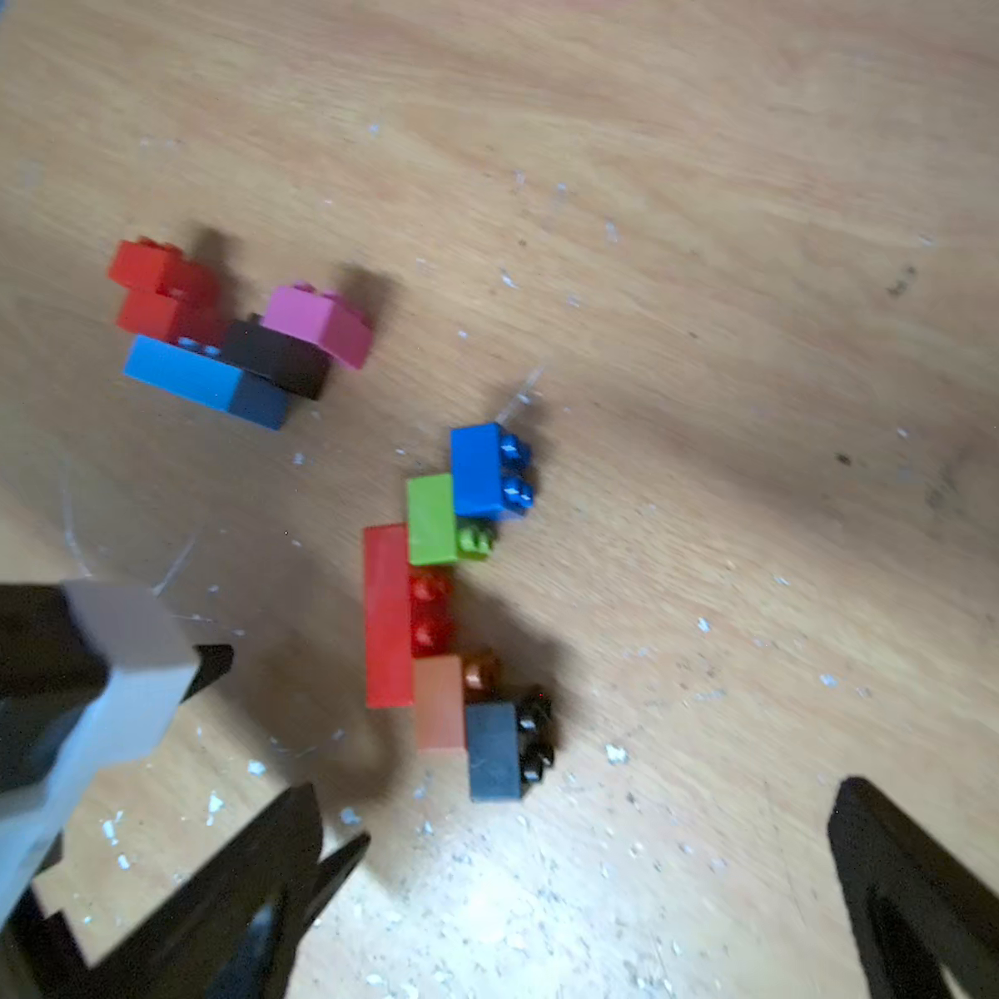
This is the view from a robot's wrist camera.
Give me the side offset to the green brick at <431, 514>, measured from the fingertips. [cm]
Roughly 5.1 centimeters left.

